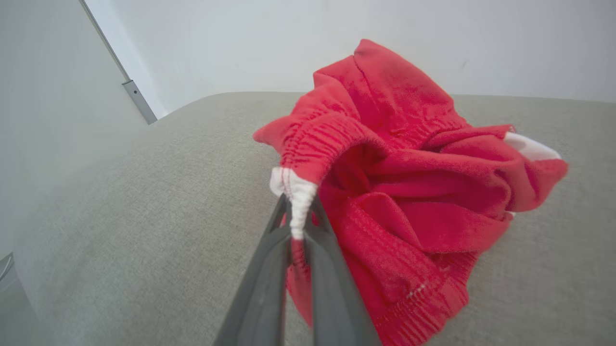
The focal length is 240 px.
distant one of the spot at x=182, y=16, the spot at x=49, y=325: The spot at x=182, y=16
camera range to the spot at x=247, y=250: 7 inches
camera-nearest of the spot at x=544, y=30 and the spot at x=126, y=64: The spot at x=544, y=30
